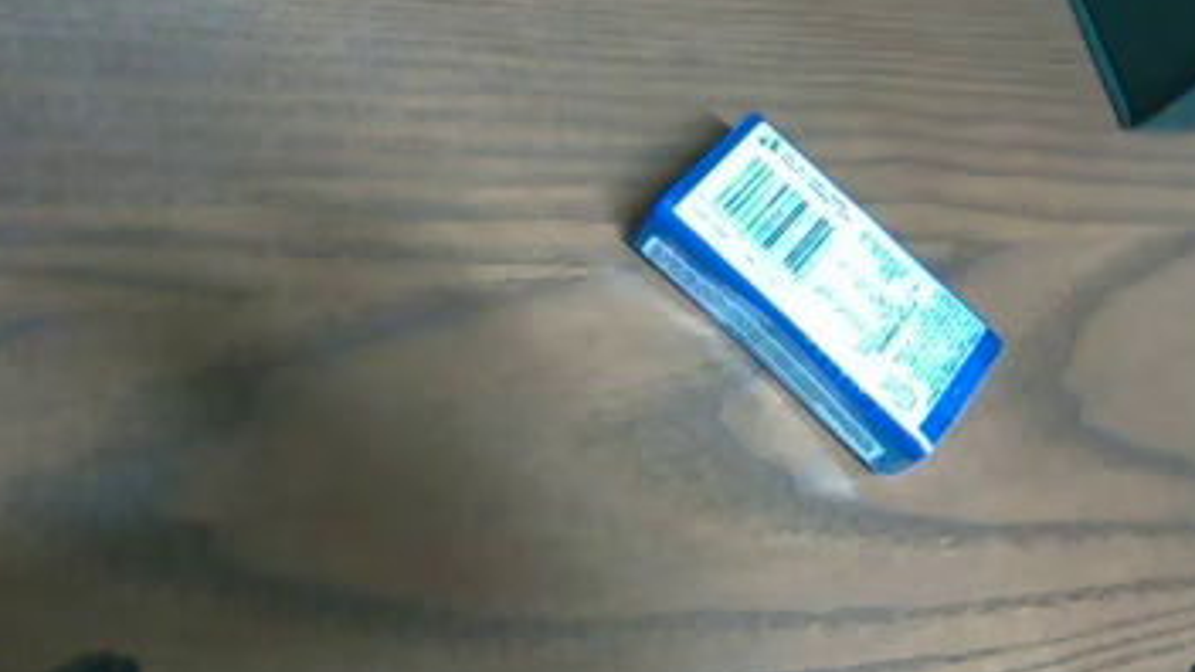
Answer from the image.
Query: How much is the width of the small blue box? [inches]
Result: roughly 1.5 inches
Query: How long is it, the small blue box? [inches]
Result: roughly 3.0 inches
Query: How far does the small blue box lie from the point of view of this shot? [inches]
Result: roughly 9.1 inches
